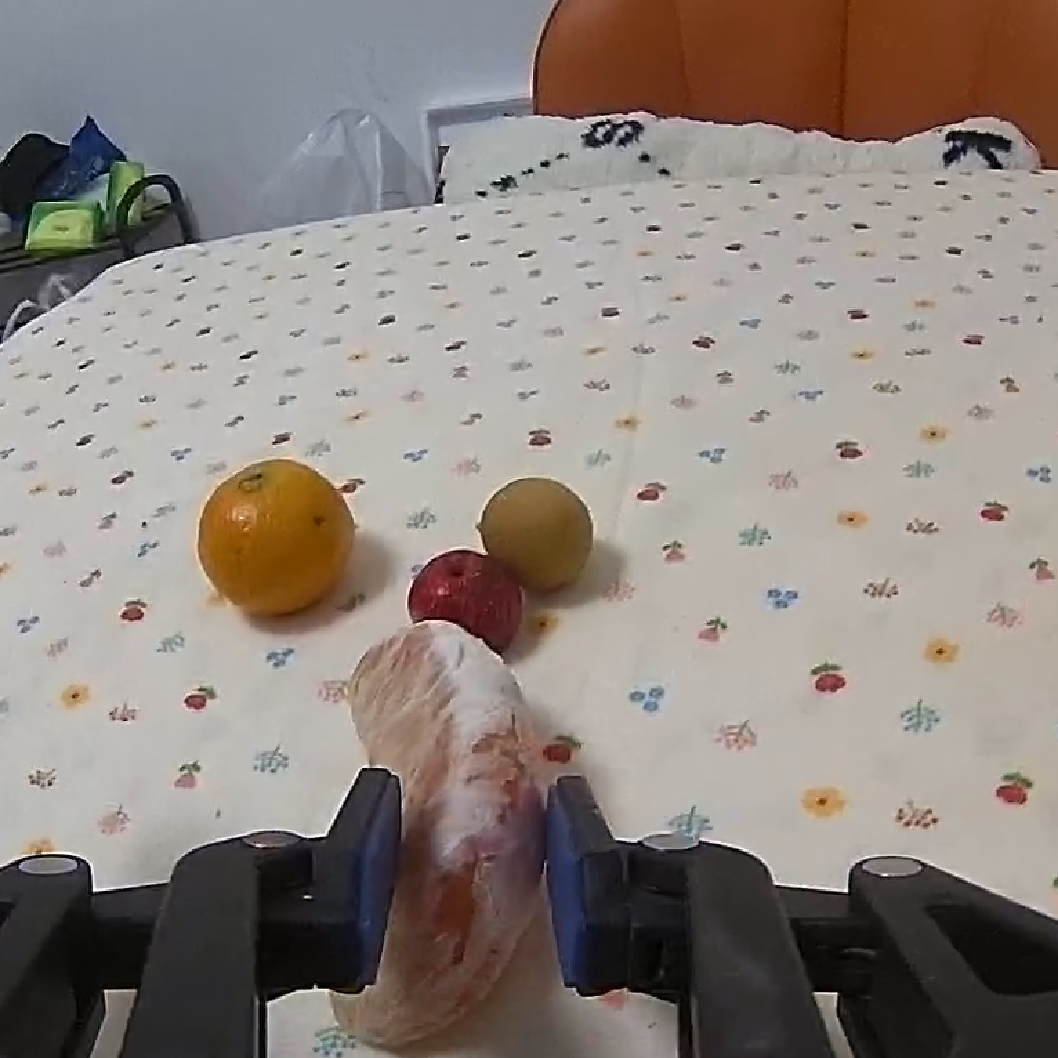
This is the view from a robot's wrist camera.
Is the orange at pixel column 270, row 525 narrow enough to be grasped by fingers that can open only to 9 centimeters?
[1] No
[2] Yes
2

Compared with the peeled pomelo segment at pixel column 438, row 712, is the small red apple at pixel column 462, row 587 farther from the camera or closer to it?
[1] farther
[2] closer
1

If the camera stays put, does the orange at pixel column 270, row 525 need to go right or left to end up horizontally centred?
[1] left
[2] right
2

Which way must the orange at pixel column 270, row 525 move to reach the peeled pomelo segment, left or right?
[1] right
[2] left
1

From the orange at pixel column 270, row 525, is the peeled pomelo segment down or up in the frame?
[1] up
[2] down
2

Find the small red apple in the image. Is the orange at pixel column 270, row 525 to the right or left of it?
[1] right
[2] left
2

